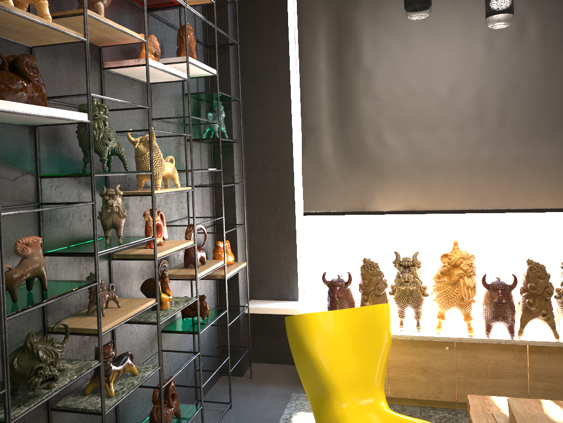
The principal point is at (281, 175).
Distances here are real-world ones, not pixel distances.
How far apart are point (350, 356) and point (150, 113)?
5.78ft

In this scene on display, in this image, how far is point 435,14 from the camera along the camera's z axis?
389 cm

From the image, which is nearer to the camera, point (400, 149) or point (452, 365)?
point (452, 365)

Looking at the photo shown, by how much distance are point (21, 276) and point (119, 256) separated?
0.84 meters

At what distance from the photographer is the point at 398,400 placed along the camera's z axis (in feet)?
11.4

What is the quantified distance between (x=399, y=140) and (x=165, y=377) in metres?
2.47

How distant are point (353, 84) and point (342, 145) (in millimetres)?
508

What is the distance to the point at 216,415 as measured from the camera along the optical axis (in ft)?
11.3

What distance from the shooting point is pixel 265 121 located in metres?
4.24

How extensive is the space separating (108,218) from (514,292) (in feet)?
11.1

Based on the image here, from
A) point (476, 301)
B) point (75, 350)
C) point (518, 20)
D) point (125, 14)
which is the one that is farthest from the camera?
point (476, 301)

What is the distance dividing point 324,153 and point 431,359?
177 cm

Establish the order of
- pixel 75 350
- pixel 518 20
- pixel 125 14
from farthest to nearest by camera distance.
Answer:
pixel 518 20 → pixel 125 14 → pixel 75 350

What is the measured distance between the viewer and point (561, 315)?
136 inches

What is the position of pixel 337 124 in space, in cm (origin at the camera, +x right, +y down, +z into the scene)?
(47, -43, 410)

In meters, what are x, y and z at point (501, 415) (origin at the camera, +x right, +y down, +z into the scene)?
(1.21, 1.31, 2.67)

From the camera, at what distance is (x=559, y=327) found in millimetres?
3407

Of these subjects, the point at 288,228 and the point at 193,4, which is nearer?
the point at 193,4

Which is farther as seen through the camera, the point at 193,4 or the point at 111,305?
the point at 193,4

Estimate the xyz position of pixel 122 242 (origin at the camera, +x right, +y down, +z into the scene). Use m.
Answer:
(-0.76, 0.32, 2.32)

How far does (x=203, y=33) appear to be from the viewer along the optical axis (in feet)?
12.9

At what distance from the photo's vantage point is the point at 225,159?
159 inches

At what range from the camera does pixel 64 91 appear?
2277mm
